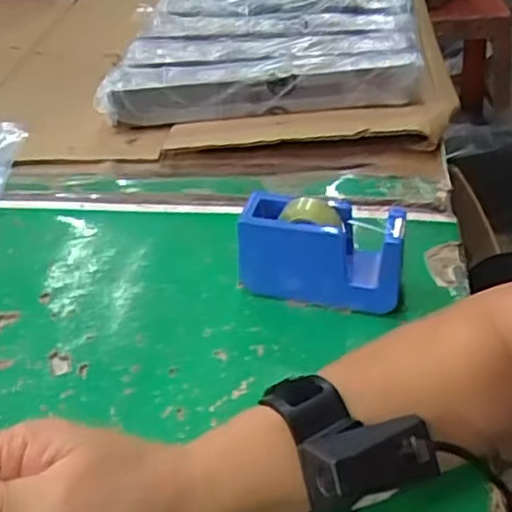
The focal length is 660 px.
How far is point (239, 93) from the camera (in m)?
0.750
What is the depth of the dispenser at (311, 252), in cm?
53.2
